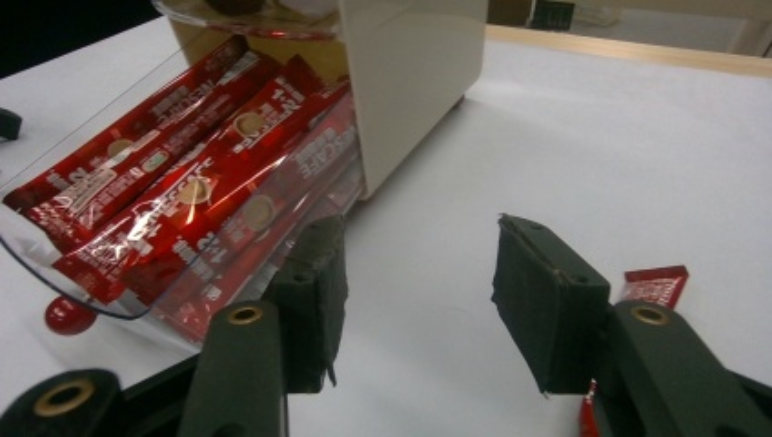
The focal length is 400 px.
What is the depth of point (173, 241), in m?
0.140
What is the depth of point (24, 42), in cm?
52.6
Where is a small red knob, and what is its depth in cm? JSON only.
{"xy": [71, 317], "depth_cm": 15.8}
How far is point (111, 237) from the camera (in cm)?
16.9
